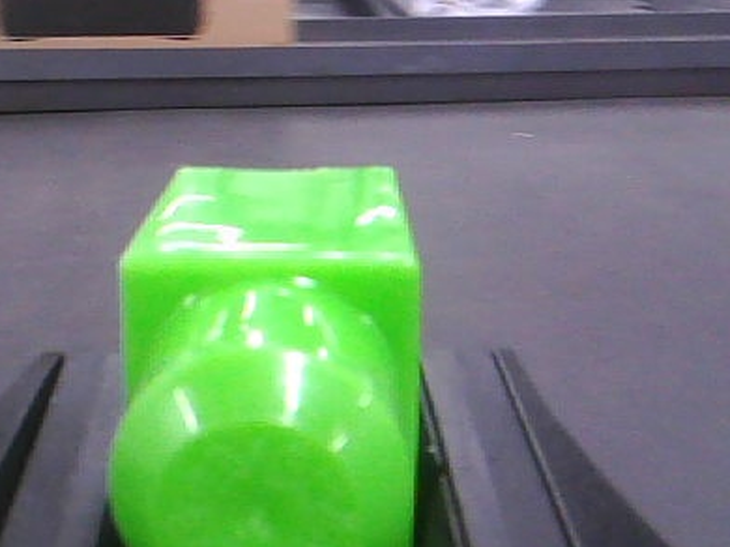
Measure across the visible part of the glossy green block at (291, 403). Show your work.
Physical size ≈ 3.1 cm
Opposite edges: (124, 403), (420, 403)
Apparent size = 420 - 124 = 296 px
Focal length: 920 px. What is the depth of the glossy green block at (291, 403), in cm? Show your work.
Depth = focal length * physical size / apparent size = 920 * 3.1 / 296 = 9.6 cm
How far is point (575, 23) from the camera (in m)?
1.38
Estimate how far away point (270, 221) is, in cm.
10.8
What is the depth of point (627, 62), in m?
1.12
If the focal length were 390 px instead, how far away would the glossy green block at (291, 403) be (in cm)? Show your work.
Depth = focal length * physical size / apparent size = 390 * 3.1 / 296 = 4.1 cm
